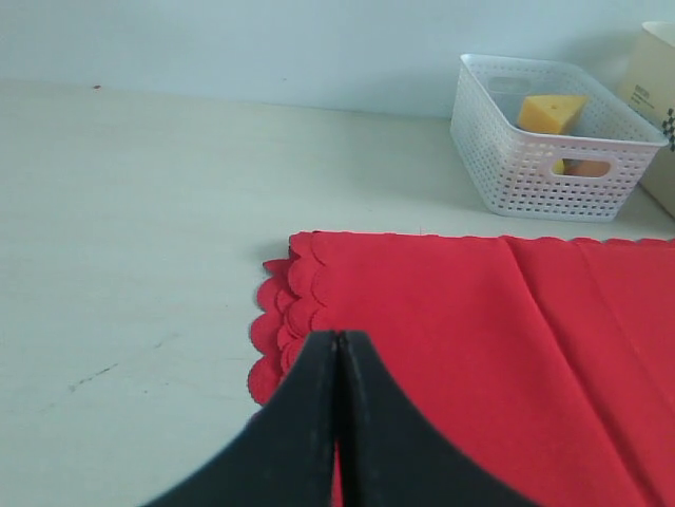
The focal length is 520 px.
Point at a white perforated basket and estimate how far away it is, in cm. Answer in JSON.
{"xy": [509, 161], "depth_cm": 46.4}
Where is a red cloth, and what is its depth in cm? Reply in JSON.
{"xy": [531, 348], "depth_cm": 35.1}
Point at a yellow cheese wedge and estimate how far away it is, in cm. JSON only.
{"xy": [544, 113], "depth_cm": 51.3}
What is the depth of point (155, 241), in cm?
41.6
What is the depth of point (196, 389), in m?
0.31
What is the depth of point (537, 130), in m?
0.53
